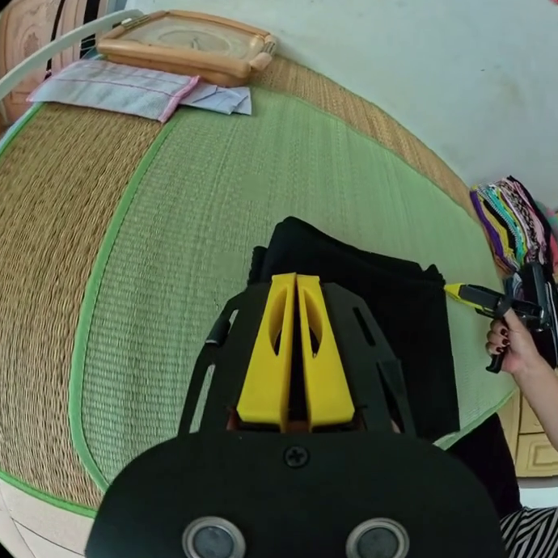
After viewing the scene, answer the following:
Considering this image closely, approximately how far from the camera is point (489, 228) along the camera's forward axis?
0.777 metres

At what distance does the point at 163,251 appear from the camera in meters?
0.243

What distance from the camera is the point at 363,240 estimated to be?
0.377 m

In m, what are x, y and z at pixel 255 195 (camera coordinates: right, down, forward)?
(-0.035, -0.121, 0.317)

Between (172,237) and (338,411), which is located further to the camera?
(172,237)

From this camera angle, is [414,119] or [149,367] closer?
[149,367]

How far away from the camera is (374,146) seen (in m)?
0.524

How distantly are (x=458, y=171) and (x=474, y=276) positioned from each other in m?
0.684

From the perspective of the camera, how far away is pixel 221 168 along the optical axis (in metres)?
0.310

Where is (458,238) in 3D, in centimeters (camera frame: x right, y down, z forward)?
(58.3, -13.7, 59.3)

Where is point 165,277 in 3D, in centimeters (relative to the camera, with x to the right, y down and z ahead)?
(-12.5, -0.2, 23.5)

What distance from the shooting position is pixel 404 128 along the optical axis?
0.726 meters

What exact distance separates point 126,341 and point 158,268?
0.086 m

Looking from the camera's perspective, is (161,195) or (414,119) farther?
(414,119)

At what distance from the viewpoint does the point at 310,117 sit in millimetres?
448

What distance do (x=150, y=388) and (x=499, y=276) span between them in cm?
128.2

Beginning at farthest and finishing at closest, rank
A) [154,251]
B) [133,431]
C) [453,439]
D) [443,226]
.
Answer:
1. [443,226]
2. [453,439]
3. [154,251]
4. [133,431]

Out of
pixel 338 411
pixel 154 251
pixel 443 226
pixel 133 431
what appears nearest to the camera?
pixel 338 411

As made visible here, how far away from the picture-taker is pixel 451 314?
43.7cm

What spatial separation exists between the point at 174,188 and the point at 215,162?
0.077m

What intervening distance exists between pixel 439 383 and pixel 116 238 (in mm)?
549

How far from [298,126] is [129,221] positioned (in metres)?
0.375

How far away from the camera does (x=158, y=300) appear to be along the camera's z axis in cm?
22.5
